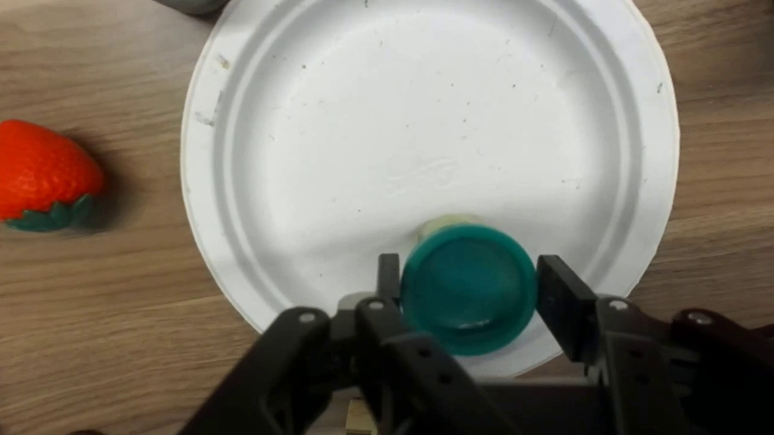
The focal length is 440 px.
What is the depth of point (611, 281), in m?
0.205
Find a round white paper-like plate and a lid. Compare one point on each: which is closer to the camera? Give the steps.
Round white paper-like plate: at (388, 113), depth ~ 20.9 cm
Lid: at (468, 284), depth ~ 17.3 cm
Compare the depths: 17.3 < 20.9
Closer to the camera: lid
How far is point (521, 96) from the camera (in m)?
0.203
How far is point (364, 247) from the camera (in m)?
0.226
